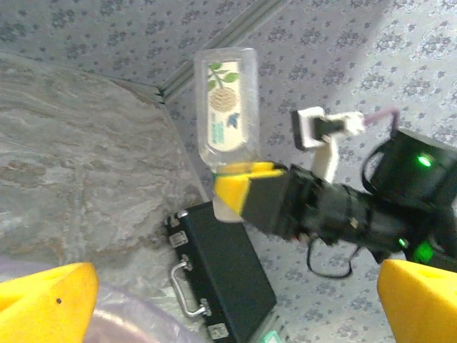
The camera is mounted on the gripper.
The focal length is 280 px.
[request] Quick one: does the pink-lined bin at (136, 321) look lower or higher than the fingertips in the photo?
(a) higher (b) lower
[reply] (b) lower
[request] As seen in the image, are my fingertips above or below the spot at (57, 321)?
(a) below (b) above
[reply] (b) above
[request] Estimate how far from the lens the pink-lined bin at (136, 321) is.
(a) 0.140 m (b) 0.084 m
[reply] (a) 0.140 m
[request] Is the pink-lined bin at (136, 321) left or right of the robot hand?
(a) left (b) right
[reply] (a) left
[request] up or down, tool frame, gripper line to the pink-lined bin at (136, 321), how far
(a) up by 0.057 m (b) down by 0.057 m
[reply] (b) down by 0.057 m
